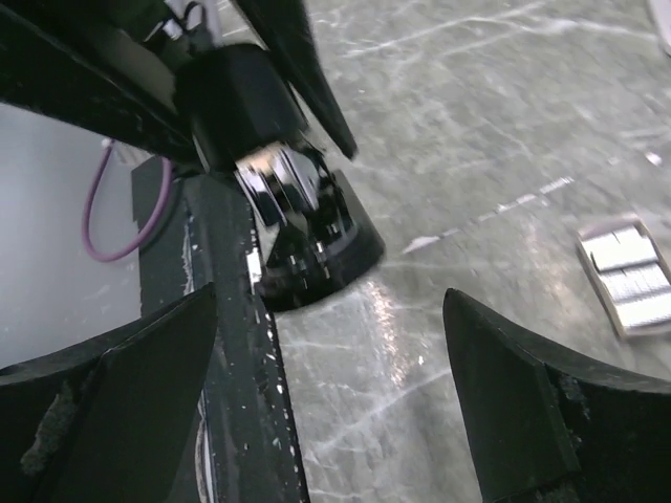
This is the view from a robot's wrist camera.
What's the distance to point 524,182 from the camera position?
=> 257 millimeters
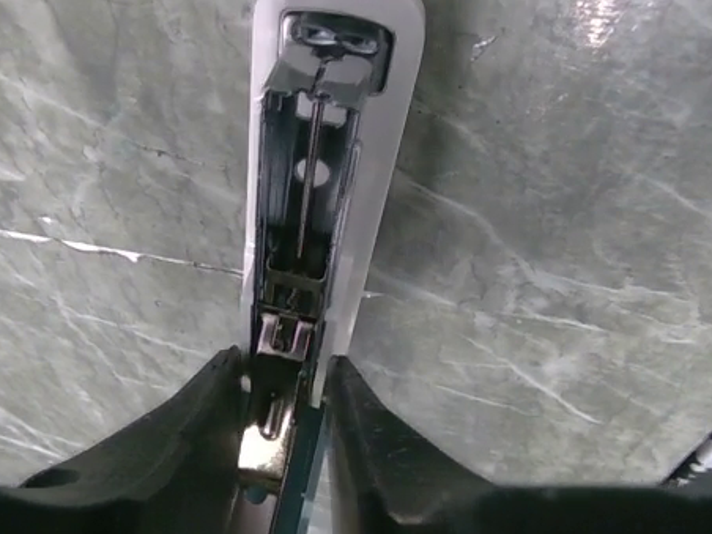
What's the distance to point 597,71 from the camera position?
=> 114 millimeters
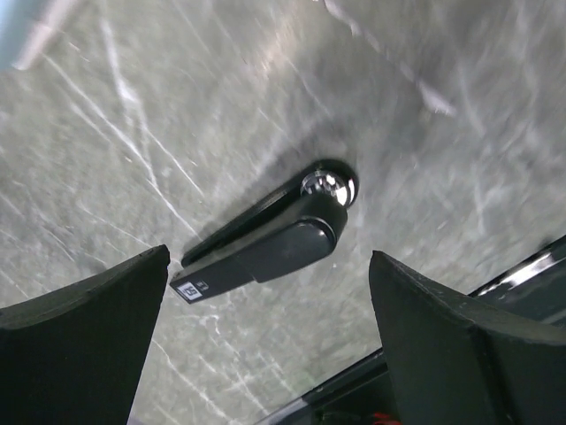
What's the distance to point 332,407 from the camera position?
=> 319 millimeters
